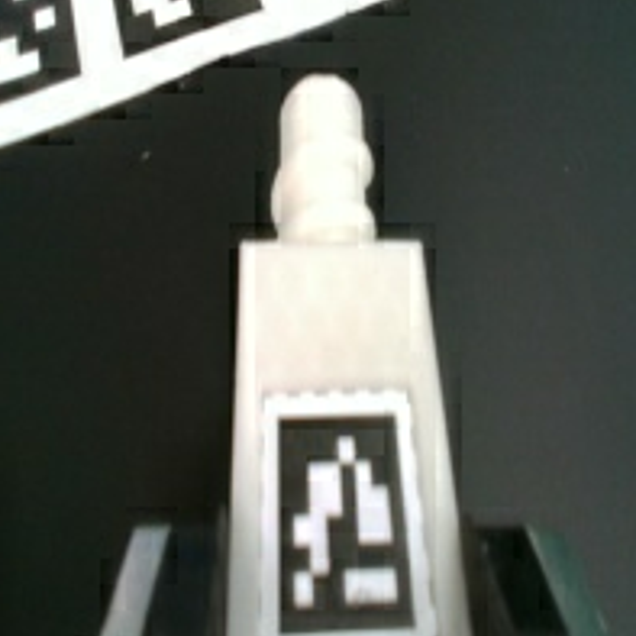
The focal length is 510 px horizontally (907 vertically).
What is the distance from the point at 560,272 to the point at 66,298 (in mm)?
133

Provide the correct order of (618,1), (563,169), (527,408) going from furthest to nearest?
(618,1), (563,169), (527,408)

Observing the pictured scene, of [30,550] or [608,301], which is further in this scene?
[608,301]

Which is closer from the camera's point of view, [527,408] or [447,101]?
[527,408]

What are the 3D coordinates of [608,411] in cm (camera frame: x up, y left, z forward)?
(-1.3, -7.3, 13.0)

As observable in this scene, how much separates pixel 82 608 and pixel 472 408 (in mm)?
92

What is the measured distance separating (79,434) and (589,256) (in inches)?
5.45

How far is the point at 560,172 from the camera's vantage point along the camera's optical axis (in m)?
0.159

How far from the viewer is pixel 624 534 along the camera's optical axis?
11.9 centimetres

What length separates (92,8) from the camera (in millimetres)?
171

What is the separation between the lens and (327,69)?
0.169m

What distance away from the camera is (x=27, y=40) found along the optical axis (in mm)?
164

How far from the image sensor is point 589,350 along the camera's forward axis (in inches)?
5.36

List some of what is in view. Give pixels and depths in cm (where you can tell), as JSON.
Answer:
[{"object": "marker board", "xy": [140, 20], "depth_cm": 17.1}, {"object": "black-and-white tag", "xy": [340, 514]}, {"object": "stool leg", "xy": [334, 343]}]

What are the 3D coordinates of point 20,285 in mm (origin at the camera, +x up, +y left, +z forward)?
(5, 76, 131)

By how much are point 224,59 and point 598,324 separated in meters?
0.121

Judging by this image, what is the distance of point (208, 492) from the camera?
11.5 cm

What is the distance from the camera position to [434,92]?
0.552ft
